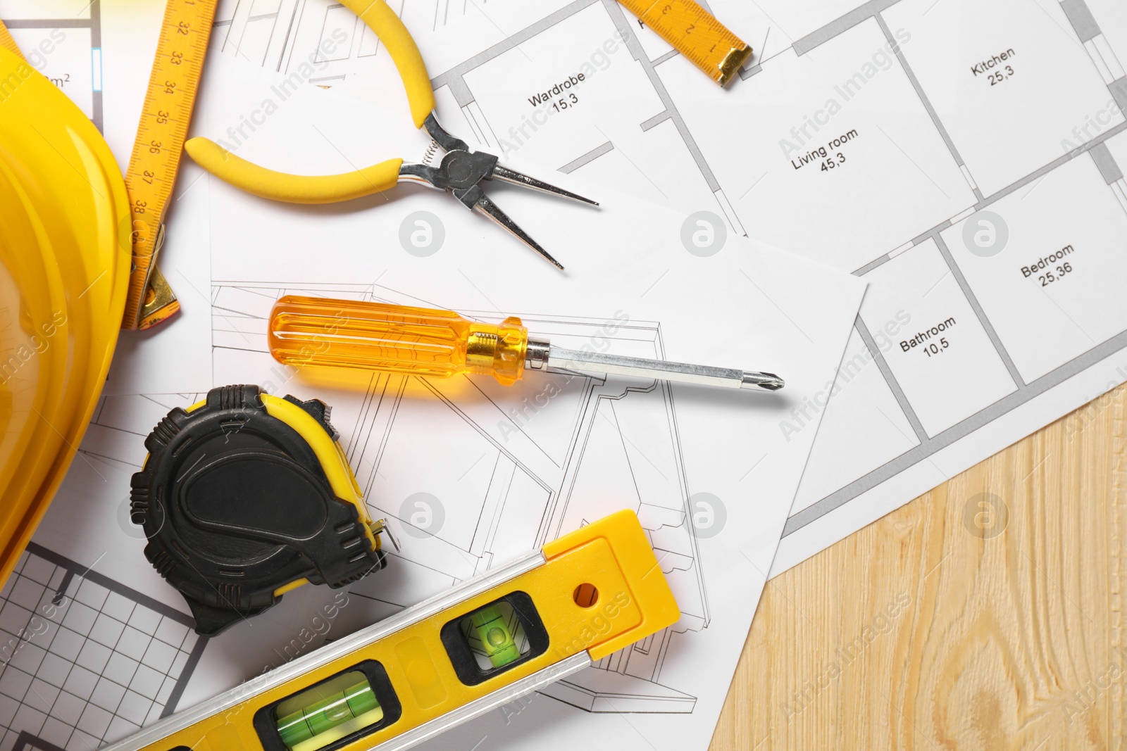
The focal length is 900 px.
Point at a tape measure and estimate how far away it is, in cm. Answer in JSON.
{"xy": [251, 503], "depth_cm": 29.4}
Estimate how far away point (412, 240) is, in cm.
32.7
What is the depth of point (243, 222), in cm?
32.6
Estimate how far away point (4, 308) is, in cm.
27.8
